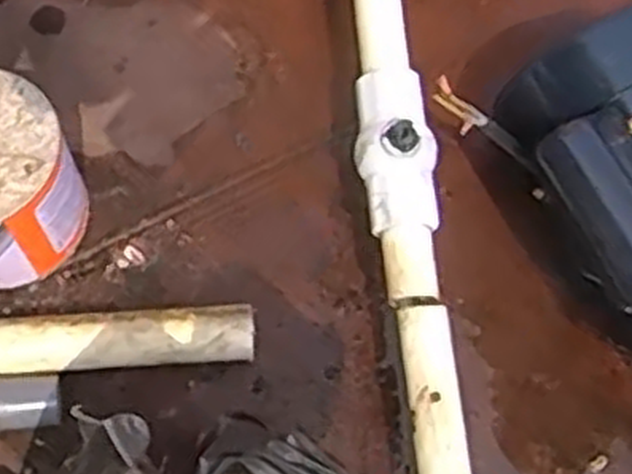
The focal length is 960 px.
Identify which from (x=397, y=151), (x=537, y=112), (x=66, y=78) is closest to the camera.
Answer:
(x=397, y=151)

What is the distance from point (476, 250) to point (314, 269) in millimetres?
102

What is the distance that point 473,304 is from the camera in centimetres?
59.4

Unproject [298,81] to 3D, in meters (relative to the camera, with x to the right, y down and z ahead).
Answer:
(-0.012, -0.105, 0.646)

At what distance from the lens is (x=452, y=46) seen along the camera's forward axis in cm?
66.9

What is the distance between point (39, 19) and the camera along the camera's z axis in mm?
640

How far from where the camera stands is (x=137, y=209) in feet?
1.985

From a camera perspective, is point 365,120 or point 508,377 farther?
point 508,377

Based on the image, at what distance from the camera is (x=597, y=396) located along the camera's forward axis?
589mm

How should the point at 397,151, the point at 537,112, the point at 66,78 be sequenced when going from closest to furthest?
the point at 397,151
the point at 537,112
the point at 66,78

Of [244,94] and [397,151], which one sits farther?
[244,94]

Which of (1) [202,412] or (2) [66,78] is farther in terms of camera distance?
(2) [66,78]

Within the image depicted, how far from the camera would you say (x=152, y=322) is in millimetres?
545

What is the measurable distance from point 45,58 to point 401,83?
10.19 inches

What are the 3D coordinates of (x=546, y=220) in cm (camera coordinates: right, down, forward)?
(14.7, -1.1, 62.0)

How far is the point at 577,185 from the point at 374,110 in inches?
4.39

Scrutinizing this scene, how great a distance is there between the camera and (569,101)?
54.6cm

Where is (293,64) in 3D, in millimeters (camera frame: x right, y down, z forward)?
(-15, -118, 650)

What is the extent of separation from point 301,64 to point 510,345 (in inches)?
9.09

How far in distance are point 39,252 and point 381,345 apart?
210mm

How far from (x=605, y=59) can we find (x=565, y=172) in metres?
0.084

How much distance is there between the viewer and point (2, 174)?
1.662ft

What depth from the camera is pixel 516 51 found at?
656 millimetres
